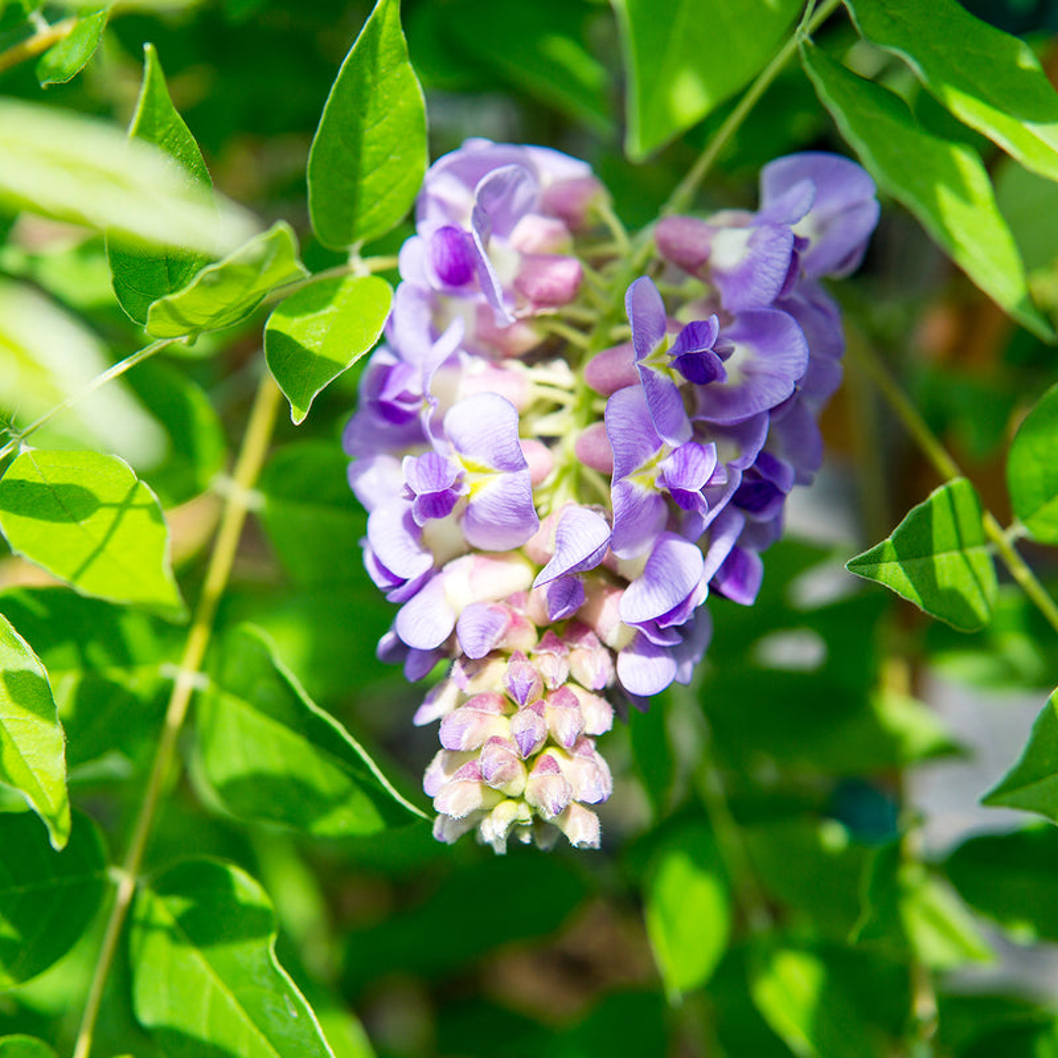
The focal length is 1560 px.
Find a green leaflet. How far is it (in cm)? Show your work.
Location: (929, 184)
Endpoints: (807, 44), (1053, 335)
Apparent size = sqrt((1053 - 807)**2 + (335 - 44)**2) = 381 px
Actual size ~ 5.5 cm
Depth = focal length * actual size / apparent size = 1560 * 5.5 / 381 = 22.5 cm
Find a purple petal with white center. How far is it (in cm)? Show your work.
Location: (755, 366)
Endpoints: (717, 422), (792, 318)
Apparent size = sqrt((792 - 717)**2 + (422 - 318)**2) = 128 px
Actual size ~ 1.8 cm
Depth = focal length * actual size / apparent size = 1560 * 1.8 / 128 = 21.9 cm
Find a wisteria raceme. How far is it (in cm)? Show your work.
Location: (583, 452)
Endpoints: (446, 839), (774, 162)
Apparent size = sqrt((774 - 446)**2 + (839 - 162)**2) = 752 px
Actual size ~ 10.8 cm
Depth = focal length * actual size / apparent size = 1560 * 10.8 / 752 = 22.4 cm
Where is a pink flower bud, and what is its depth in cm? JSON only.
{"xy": [548, 787], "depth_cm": 20.9}
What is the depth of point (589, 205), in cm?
25.1
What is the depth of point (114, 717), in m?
0.26
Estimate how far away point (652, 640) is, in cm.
21.8
